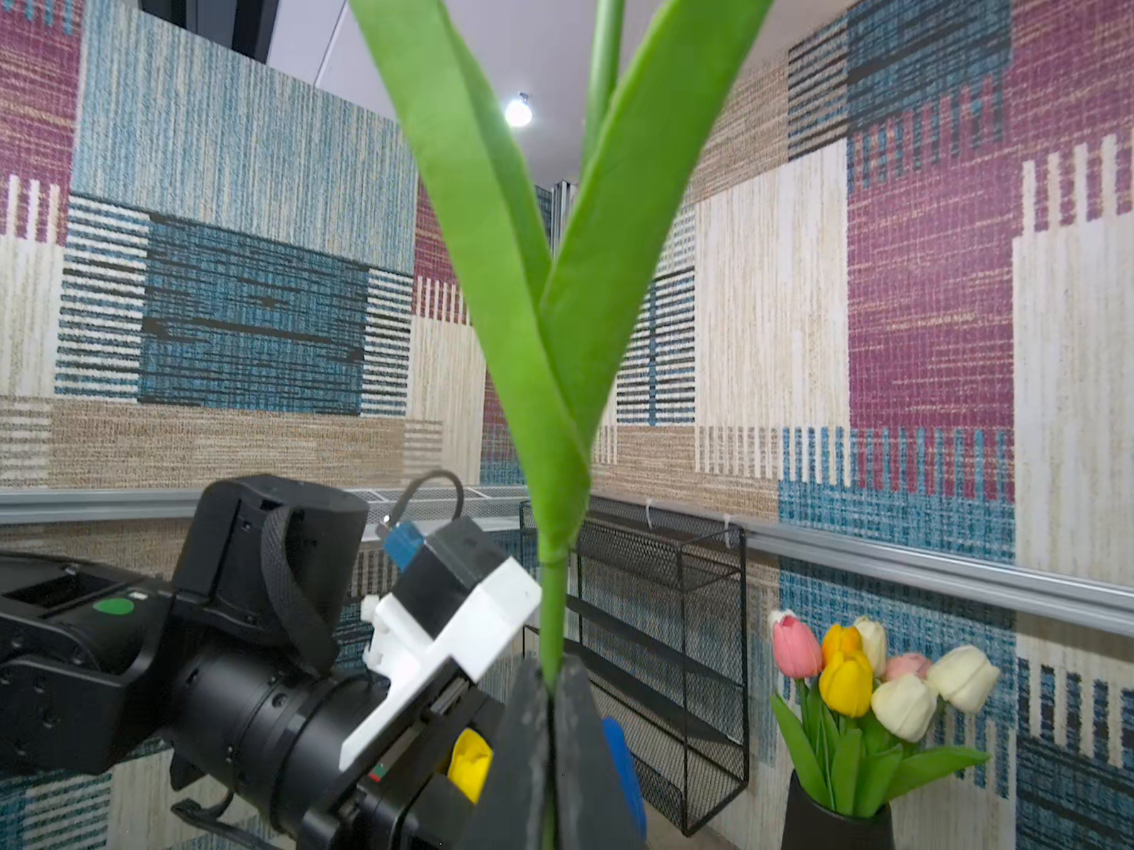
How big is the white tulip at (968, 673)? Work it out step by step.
Physical span: about 4.0 cm
Edges: (945, 698), (985, 656)
Apparent span = sqrt((985 - 945)^2 + (698 - 656)^2) = 58 px
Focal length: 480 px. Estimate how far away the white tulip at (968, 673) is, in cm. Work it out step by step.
Distance = focal length * physical span / apparent span = 480 * 4.0 / 58 = 33.1 cm
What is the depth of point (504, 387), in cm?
6.8
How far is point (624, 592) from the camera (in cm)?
78.0
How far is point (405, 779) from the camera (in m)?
0.174
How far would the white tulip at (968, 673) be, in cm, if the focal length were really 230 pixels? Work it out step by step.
Distance = focal length * physical span / apparent span = 230 * 4.0 / 58 = 15.9 cm
